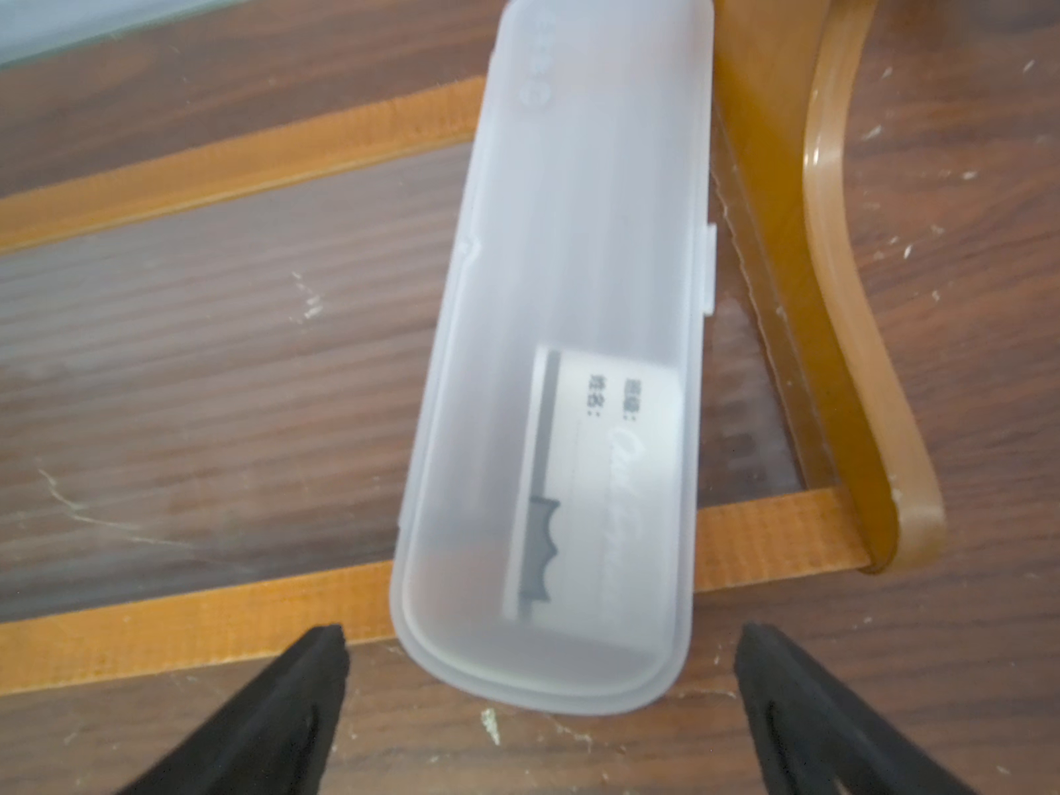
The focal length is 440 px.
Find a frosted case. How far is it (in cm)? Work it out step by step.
Location: (549, 506)
Edge pixels: (435, 342), (700, 361)
Size in the image = sqrt((700 - 435)^2 + (361 - 342)^2) = 266 px
True size ≈ 7.7 cm
Distance = focal length * true size / size in the image = 440 * 7.7 / 266 = 12.7 cm
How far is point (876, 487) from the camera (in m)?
0.11
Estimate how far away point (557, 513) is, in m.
0.12
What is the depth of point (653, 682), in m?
0.10
